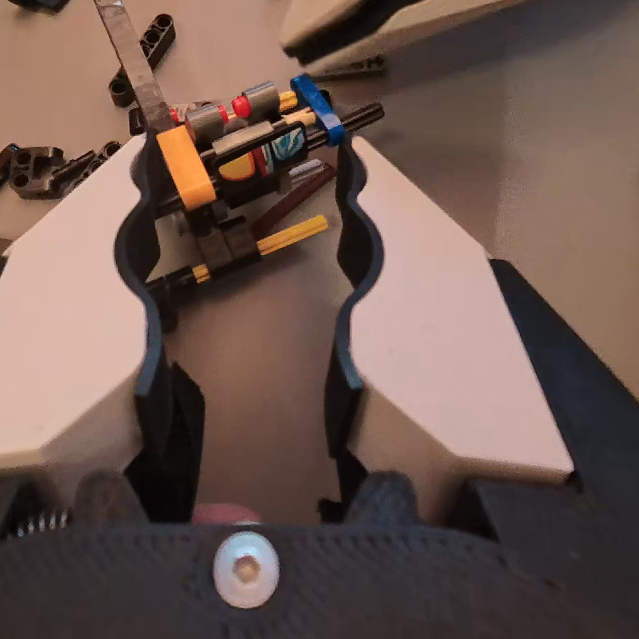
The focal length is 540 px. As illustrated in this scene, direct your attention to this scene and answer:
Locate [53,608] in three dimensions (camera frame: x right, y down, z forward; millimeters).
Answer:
(-24, 24, 51)

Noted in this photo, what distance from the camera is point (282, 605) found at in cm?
5.4

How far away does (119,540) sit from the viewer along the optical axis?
0.06m

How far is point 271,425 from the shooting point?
6.55 inches

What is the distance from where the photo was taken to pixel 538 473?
0.07 meters

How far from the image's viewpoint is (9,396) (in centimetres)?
6.8

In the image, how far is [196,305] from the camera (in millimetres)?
168

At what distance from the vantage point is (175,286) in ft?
0.51

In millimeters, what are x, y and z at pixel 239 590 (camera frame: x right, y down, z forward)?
(-9, 25, 60)

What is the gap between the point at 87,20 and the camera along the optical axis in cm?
17.8

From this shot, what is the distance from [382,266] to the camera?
0.302ft
